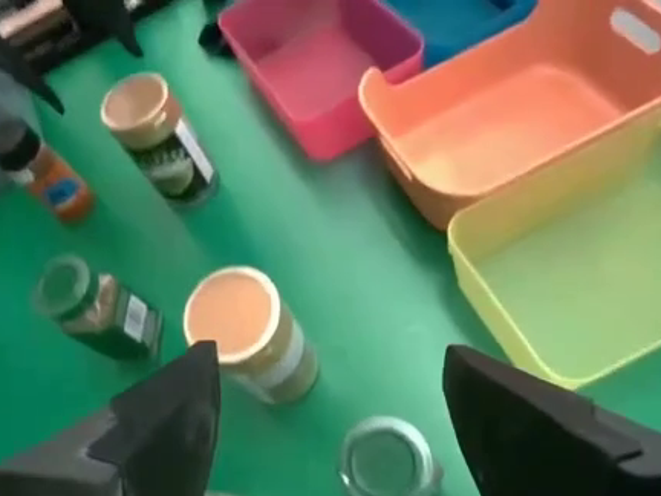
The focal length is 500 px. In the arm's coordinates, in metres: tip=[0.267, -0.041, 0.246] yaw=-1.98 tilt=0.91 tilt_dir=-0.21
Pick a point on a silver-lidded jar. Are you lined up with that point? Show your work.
Silver-lidded jar: at (390, 467)
Where the gripper would land if lowered vertically: (392, 471)
Offset right in the picture ≈ 0.000 m
Offset up in the picture ≈ 0.002 m
Picture right, in the arm's axes = (cos(yaw), sin(yaw)) = (cos(-1.98), sin(-1.98)) = (-0.398, -0.917)
Picture up, in the arm's axes = (-sin(yaw), cos(yaw)) = (0.917, -0.398)
Move = offset right × picture right + offset up × picture up = 0.000 × (-0.398, -0.917) + 0.002 × (0.917, -0.398) = (0.002, -0.001) m
New position = tip + move = (0.267, -0.041) + (0.002, -0.001) = (0.269, -0.042) m
Length of the move = √(0.002² + (-0.001)²) = 0.002 m
Lined up (within 0.02 m)? 0.002 < 0.02, so yes
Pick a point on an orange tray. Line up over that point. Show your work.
Orange tray: at (482, 120)
Where the gripper would land if lowered vertically: (392, 471)
Offset right in the picture ≈ 0.100 m
Offset up in the picture ≈ 0.295 m
Picture right, in the arm's axes = (cos(yaw), sin(yaw)) = (cos(-1.98), sin(-1.98)) = (-0.398, -0.917)
Picture up, in the arm's axes = (-sin(yaw), cos(yaw)) = (0.917, -0.398)
Move = offset right × picture right + offset up × picture up = 0.100 × (-0.398, -0.917) + 0.295 × (0.917, -0.398) = (0.231, -0.209) m
New position = tip + move = (0.267, -0.041) + (0.231, -0.209) = (0.498, -0.250) m
Length of the move = √(0.231² + (-0.209)²) = 0.312 m
Lined up to begin with (within 0.02 m)? 0.312 ≥ 0.02, so no
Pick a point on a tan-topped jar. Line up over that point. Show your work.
Tan-topped jar: at (141, 114)
Where the gripper would land if lowered vertically: (392, 471)
Offset right in the picture ≈ -0.162 m
Offset up in the picture ≈ 0.265 m
Picture right, in the arm's axes = (cos(yaw), sin(yaw)) = (cos(-1.98), sin(-1.98)) = (-0.398, -0.917)
Picture up, in the arm's axes = (-sin(yaw), cos(yaw)) = (0.917, -0.398)
Move = offset right × picture right + offset up × picture up = -0.162 × (-0.398, -0.917) + 0.265 × (0.917, -0.398) = (0.307, 0.043) m
New position = tip + move = (0.267, -0.041) + (0.307, 0.043) = (0.574, 0.002) m
Length of the move = √(0.307² + 0.043²) = 0.310 m
Lined up to begin with (within 0.02 m)? 0.310 ≥ 0.02, so no
